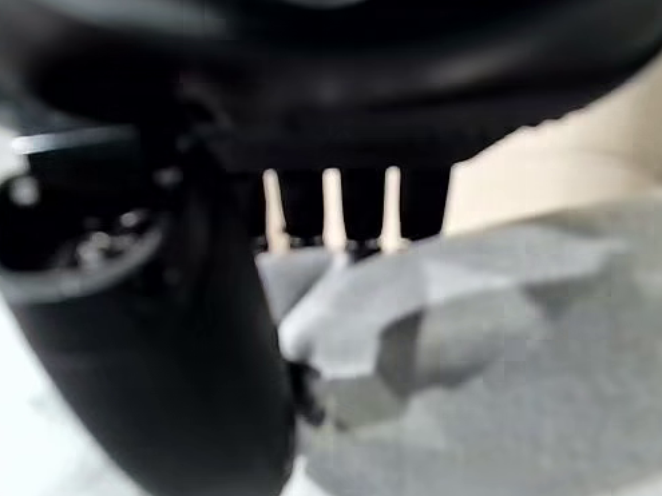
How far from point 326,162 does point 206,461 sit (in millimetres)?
57

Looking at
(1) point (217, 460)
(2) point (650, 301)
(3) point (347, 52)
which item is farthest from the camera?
(2) point (650, 301)

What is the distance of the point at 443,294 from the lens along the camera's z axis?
0.111 metres

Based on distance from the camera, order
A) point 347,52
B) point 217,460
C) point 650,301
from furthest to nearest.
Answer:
point 650,301
point 217,460
point 347,52

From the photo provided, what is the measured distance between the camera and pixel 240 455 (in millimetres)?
72

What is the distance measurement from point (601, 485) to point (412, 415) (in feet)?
0.142

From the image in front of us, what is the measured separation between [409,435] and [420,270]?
44 millimetres

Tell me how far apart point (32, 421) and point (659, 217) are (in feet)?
0.705

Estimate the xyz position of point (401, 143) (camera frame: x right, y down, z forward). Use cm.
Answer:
(1.2, -1.8, 6.7)

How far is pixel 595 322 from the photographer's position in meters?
0.102

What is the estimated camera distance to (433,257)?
0.390 feet

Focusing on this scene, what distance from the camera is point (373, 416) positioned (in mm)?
101

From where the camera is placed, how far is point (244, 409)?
6.8 cm

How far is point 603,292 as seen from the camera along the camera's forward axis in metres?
0.106

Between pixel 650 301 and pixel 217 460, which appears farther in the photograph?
pixel 650 301

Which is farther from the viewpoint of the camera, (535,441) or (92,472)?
(92,472)

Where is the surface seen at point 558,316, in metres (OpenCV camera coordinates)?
(0.061, 0.018, 0.104)

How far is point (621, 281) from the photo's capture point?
10.6 centimetres

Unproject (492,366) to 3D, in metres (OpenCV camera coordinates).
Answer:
(0.042, 0.031, 0.101)

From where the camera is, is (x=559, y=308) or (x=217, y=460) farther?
(x=559, y=308)

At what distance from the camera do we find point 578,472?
88 mm

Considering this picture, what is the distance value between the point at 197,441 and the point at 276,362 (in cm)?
1.7

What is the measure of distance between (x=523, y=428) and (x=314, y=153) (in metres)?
0.080
